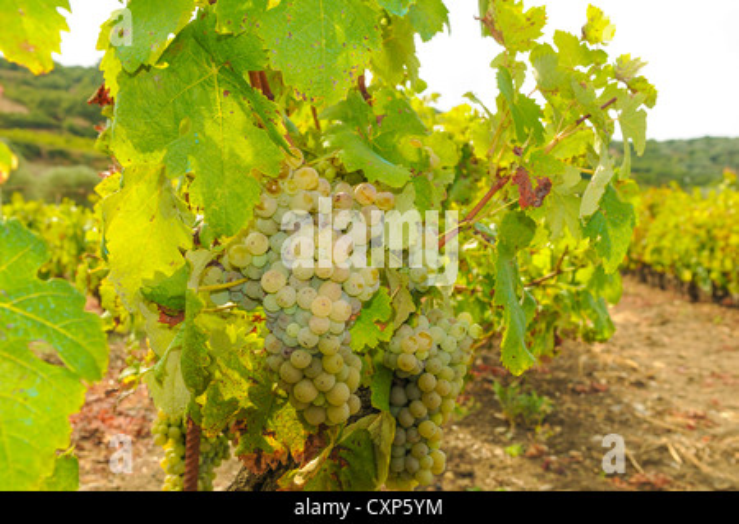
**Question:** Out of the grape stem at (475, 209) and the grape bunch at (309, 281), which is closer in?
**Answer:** The grape bunch

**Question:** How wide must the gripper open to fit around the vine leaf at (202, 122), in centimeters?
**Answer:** 13.6 cm

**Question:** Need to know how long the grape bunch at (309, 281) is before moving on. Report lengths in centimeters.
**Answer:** 18.4 cm

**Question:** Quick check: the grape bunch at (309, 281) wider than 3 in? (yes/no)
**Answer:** Yes

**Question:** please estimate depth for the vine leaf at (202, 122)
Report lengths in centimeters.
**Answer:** 53.5 cm

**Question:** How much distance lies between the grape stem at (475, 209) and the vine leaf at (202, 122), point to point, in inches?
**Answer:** 10.6 in

